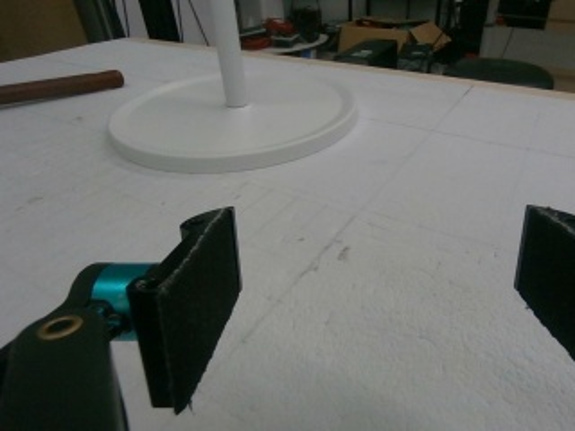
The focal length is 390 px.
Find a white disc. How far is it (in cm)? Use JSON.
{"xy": [176, 131], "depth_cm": 29.5}
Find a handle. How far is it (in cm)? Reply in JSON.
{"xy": [69, 85], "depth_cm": 40.0}
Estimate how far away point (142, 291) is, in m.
0.063
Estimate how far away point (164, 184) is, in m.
0.254
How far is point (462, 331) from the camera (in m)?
0.157
